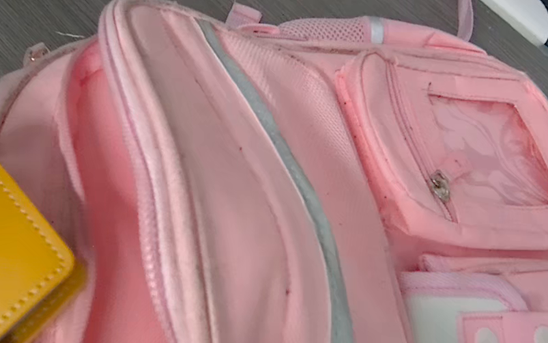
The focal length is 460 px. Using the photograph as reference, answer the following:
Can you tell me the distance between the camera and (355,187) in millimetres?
218

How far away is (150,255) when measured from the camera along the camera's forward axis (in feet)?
0.334

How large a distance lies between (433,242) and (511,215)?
0.059 m

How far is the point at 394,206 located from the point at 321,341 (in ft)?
0.391

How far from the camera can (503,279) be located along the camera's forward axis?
254mm

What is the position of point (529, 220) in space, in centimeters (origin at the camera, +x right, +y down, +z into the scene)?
(14.2, 2.6, 28.5)

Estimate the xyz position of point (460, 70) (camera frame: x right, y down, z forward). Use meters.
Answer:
(0.114, -0.060, 0.306)

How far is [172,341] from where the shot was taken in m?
0.094

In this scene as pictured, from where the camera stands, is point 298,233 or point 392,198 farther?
point 392,198

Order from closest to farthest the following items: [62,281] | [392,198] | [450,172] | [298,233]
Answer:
1. [62,281]
2. [298,233]
3. [392,198]
4. [450,172]

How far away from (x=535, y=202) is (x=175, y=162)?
0.255 meters

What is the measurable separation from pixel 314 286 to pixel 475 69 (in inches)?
8.82

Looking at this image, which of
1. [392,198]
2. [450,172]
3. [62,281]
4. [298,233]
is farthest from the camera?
[450,172]

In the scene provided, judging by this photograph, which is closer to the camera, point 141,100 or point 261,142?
point 141,100

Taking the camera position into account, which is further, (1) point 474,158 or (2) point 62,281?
(1) point 474,158

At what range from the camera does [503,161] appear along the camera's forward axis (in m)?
0.300

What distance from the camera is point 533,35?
0.490 meters

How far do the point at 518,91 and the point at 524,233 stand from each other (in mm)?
92

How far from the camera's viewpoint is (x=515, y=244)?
271 millimetres

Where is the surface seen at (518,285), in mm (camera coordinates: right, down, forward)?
(124, 56, 259)

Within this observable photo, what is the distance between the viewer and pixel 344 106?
0.244 meters

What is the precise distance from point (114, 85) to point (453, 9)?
41.8 cm

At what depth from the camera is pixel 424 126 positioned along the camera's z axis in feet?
0.903
